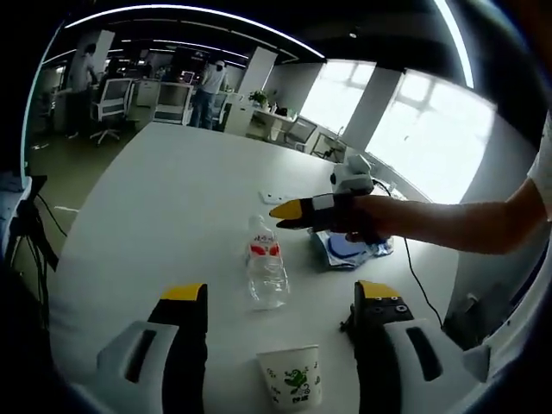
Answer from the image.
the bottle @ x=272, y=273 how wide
approx. 55 mm
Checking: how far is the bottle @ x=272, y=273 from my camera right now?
approx. 248 mm
